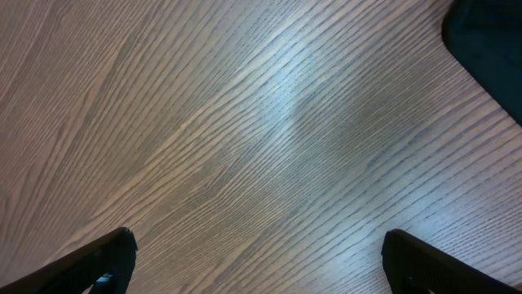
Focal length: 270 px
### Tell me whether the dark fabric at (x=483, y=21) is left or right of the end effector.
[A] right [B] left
[A]

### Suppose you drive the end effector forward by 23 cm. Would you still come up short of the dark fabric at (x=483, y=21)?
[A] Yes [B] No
[B]

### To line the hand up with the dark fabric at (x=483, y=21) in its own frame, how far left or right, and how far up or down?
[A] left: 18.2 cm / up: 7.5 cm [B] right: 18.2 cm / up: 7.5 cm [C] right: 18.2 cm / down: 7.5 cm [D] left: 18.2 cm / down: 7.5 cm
[B]

